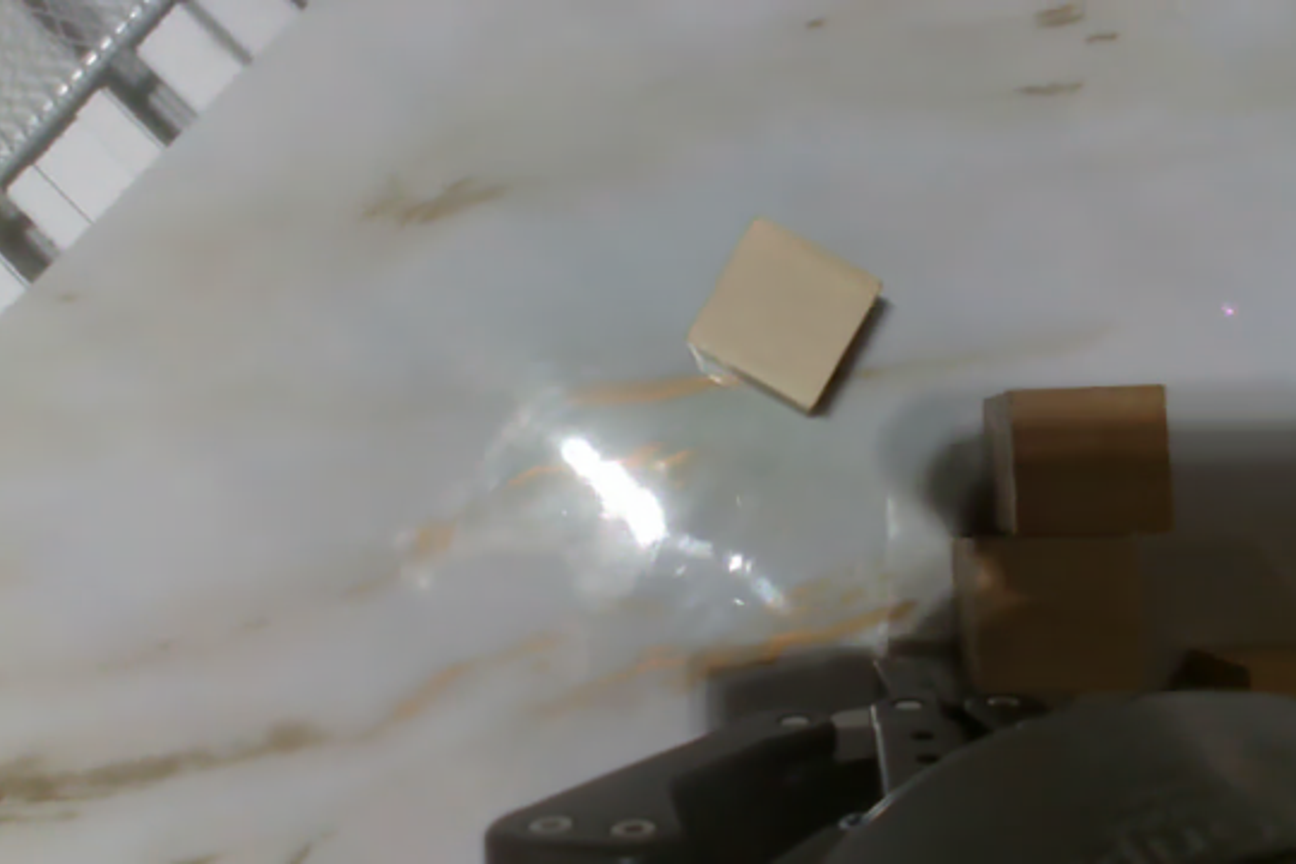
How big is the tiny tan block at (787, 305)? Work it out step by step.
Actual size ~ 2.9 cm
Endpoints: (749, 377), (819, 248)
Size in the image = sqrt((819 - 749)**2 + (377 - 248)**2) = 147 px
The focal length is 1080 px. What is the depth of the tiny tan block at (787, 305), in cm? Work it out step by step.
Distance from the camera = focal length * actual size / size in the image = 1080 * 2.9 / 147 = 21.3 cm
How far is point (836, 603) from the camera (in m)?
0.24
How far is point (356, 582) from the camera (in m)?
0.25
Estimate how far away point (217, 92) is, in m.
0.26
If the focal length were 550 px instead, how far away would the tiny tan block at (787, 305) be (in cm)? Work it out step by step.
Distance from the camera = focal length * actual size / size in the image = 550 * 2.9 / 147 = 10.9 cm
